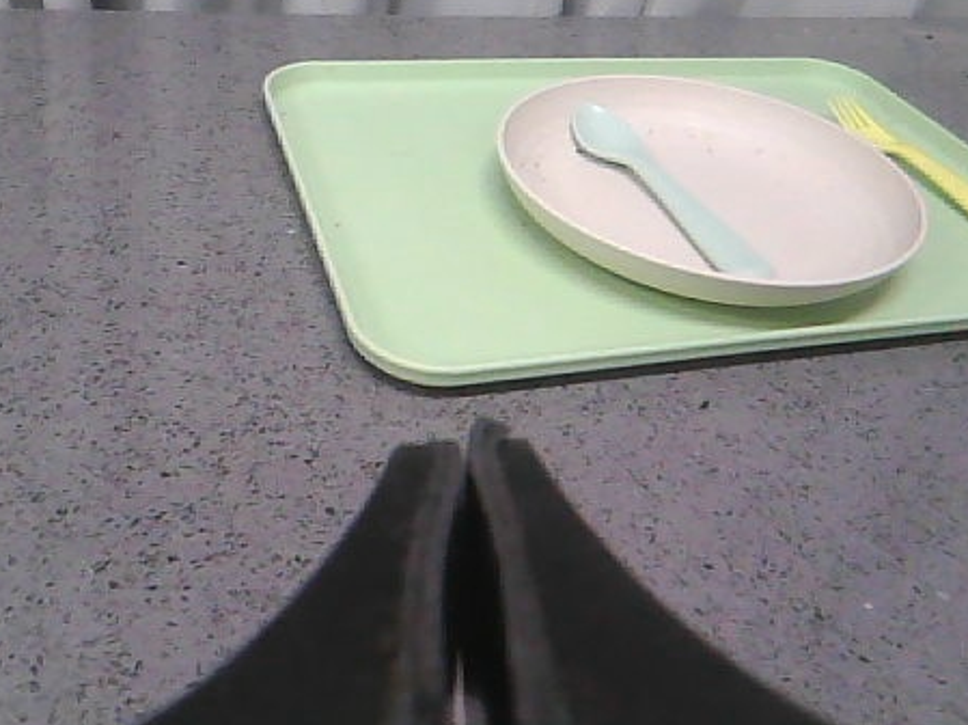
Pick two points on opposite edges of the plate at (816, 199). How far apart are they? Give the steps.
True span ≈ 19.2 cm
Edges: (498, 149), (923, 234)
Apparent span = √((923 - 498)² + (234 - 149)²) = 433 px
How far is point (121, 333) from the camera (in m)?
0.390
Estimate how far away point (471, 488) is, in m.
0.108
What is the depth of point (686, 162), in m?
0.549
